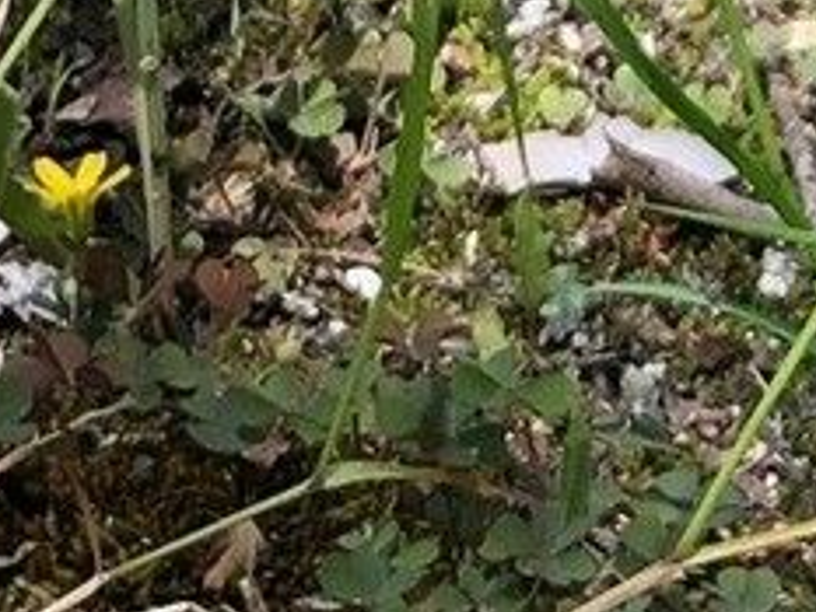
Depth reading at the small stone at pixel (674,152), in centimeters? Tell me briefly.
46.4 centimetres.
